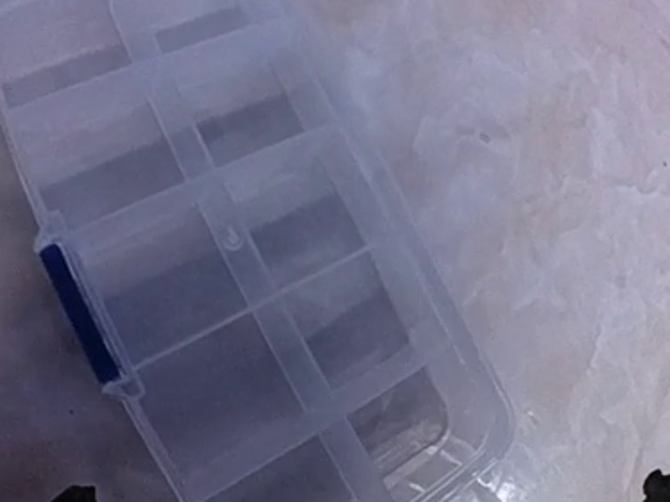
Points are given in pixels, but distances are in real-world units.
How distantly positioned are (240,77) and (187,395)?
7.2cm

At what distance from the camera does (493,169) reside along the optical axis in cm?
16.5

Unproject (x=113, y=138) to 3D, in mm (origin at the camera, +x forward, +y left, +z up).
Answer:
(128, 47, 23)

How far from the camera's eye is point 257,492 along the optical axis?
0.126 meters

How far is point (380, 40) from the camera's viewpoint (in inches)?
6.25

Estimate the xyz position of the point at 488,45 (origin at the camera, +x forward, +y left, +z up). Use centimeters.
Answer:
(17.4, -4.4, 5.9)

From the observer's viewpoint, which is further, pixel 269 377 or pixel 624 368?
pixel 624 368

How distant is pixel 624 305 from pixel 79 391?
14.9 cm

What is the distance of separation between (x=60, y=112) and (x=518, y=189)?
0.117m

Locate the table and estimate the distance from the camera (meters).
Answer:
(633, 318), 0.176 meters

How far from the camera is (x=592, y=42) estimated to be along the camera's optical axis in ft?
0.632

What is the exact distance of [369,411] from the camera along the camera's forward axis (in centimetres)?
13.9

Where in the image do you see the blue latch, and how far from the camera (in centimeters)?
[77, 309], 10.3 centimeters

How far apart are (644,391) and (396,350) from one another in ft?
0.282

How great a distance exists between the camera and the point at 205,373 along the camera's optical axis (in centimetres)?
12.6

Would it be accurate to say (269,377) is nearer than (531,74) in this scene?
Yes

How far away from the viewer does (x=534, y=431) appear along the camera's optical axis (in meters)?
0.154

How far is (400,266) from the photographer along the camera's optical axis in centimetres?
14.8
